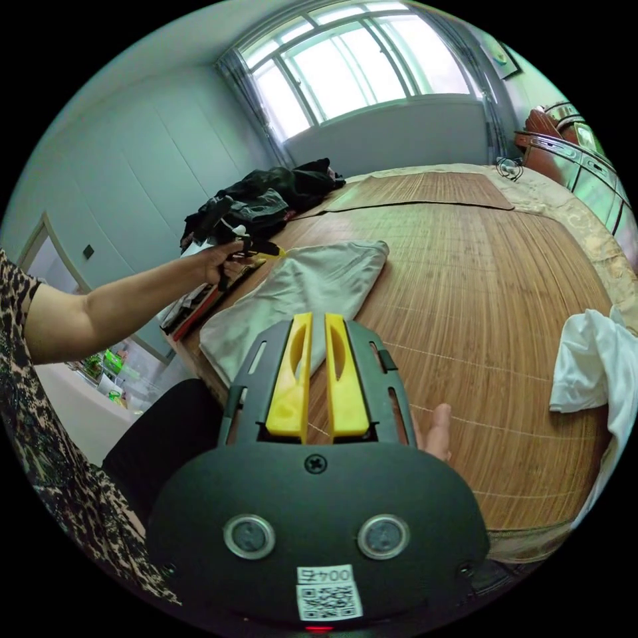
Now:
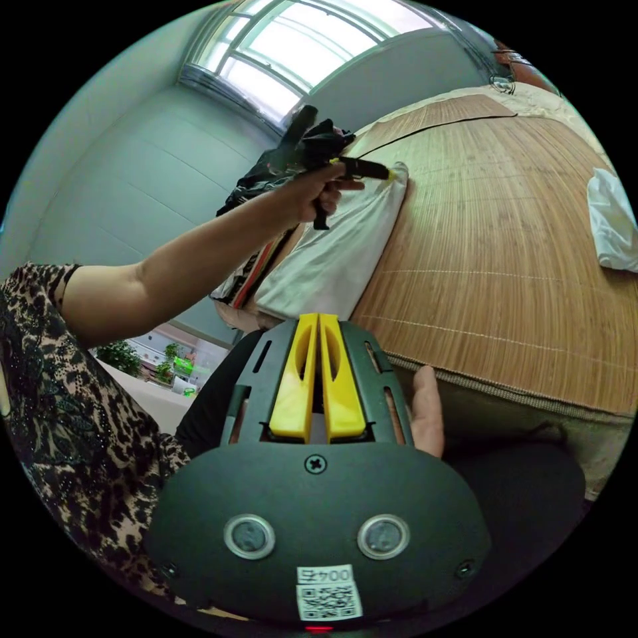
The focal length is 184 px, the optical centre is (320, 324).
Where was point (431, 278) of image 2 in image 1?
hidden
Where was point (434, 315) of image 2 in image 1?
hidden
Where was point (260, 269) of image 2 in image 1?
[208, 305]
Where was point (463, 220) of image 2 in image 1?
[428, 340]
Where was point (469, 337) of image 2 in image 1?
hidden
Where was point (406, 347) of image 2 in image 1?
hidden
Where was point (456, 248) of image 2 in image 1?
[413, 373]
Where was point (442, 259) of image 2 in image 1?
hidden
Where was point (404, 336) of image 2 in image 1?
hidden
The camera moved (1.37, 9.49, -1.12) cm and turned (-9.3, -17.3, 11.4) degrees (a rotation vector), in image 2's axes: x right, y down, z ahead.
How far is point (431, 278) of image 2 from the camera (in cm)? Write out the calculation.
Match in image 1: hidden, so can't triangulate
Depth ≈ 19.1 cm
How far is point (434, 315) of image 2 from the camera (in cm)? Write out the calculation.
Match in image 1: hidden, so can't triangulate
Depth ≈ 17.2 cm
